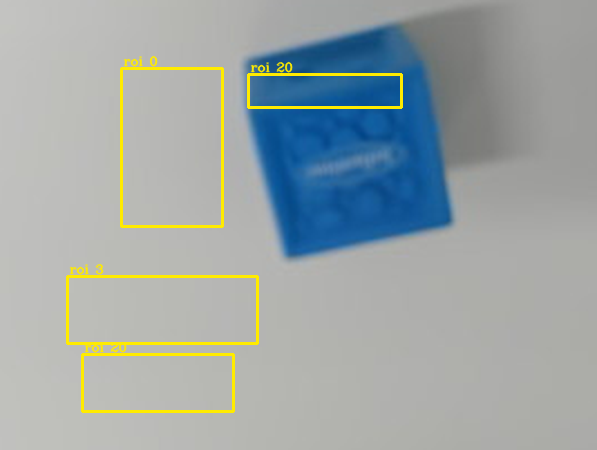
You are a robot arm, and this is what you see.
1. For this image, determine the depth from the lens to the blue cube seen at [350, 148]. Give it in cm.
34.2 cm.
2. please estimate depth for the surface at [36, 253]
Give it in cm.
40.4 cm.
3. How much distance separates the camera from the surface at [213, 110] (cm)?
38.6 cm.
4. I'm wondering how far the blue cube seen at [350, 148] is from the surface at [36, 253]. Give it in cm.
13.1 cm.
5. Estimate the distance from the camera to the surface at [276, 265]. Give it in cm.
41.0 cm.
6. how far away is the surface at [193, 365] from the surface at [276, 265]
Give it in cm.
5.2 cm.
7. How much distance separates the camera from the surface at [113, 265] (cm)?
40.7 cm.
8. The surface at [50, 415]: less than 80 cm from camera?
Yes.
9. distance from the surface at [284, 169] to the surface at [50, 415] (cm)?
15.5 cm.
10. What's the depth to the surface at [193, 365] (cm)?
42.5 cm.
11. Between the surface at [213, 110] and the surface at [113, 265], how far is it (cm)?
6.9 cm.
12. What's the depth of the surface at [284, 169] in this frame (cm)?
34.4 cm.
